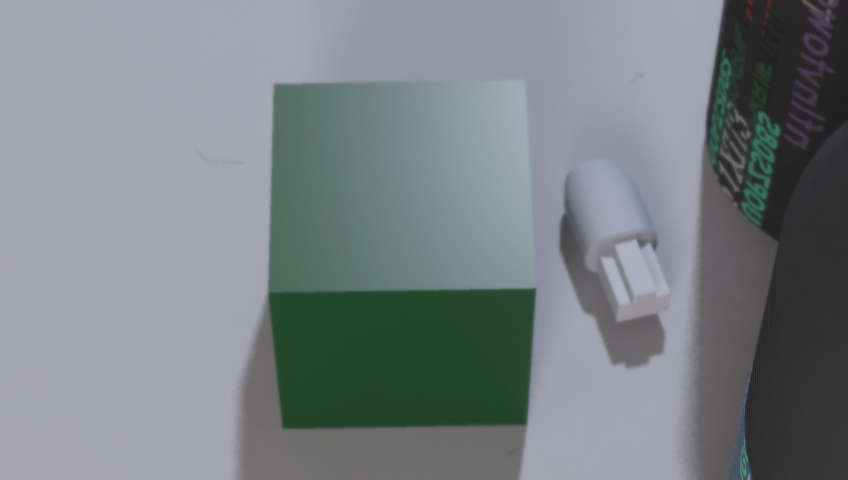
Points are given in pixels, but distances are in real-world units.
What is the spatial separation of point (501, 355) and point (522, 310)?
0.017 metres

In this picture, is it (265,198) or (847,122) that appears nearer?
(847,122)

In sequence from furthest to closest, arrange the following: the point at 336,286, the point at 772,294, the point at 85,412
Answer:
the point at 85,412, the point at 336,286, the point at 772,294

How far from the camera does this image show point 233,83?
1.774 ft

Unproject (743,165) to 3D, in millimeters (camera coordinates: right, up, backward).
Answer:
(69, 16, -500)

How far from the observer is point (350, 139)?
0.465 m

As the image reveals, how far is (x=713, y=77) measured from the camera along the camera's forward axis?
51.0 cm

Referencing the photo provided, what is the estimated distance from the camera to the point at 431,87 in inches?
18.63

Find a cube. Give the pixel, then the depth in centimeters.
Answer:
(401, 254), 44.9 centimeters

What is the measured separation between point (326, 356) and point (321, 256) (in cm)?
2.5

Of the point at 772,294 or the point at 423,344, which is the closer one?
the point at 772,294

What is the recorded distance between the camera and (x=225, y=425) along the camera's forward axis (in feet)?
1.598

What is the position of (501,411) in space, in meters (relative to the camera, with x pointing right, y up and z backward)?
(0.016, -0.036, -0.482)

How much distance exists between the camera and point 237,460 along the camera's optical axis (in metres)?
0.482

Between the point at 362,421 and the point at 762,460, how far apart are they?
0.193m

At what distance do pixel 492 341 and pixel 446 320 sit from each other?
0.012 meters

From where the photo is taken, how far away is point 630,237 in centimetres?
49.9

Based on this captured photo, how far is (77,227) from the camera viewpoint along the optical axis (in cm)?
51.7
